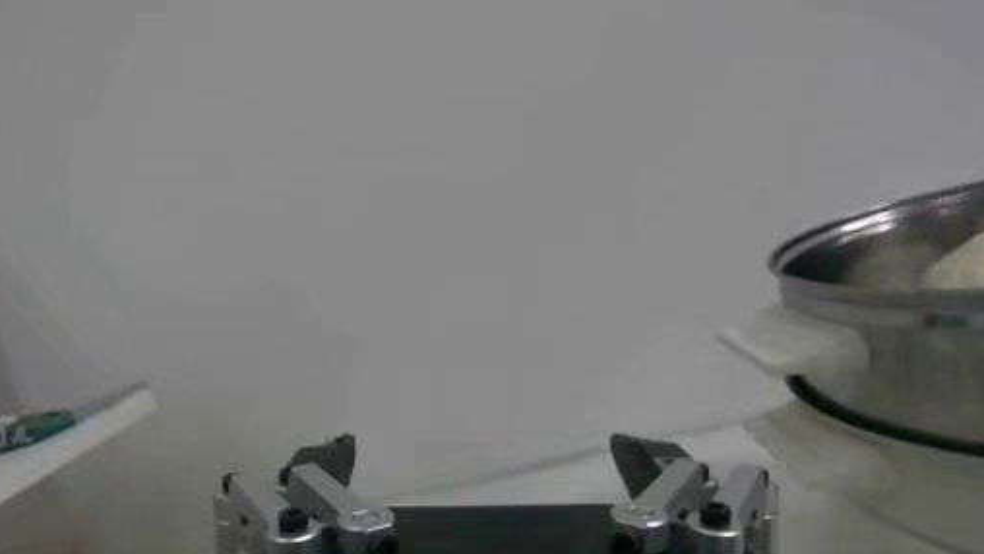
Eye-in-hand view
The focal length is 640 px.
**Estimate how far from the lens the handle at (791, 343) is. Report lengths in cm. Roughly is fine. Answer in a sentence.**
Looking through the camera, the handle at (791, 343) is about 32 centimetres away.

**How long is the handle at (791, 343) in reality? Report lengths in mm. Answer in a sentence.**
The object referred to as the handle at (791, 343) is roughly 71 millimetres long.

